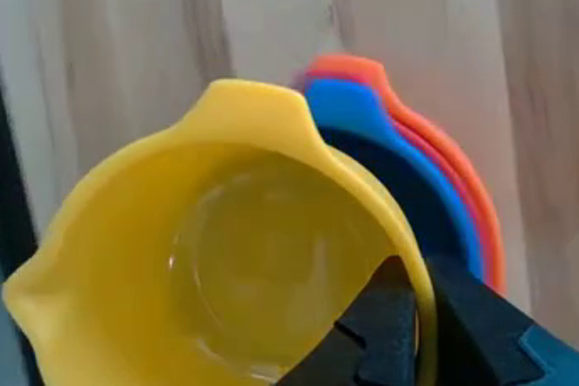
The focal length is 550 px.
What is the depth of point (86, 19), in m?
0.194
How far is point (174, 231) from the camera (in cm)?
12.5
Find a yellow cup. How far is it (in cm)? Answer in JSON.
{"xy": [221, 236], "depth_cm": 12.8}
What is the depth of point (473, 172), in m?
0.165
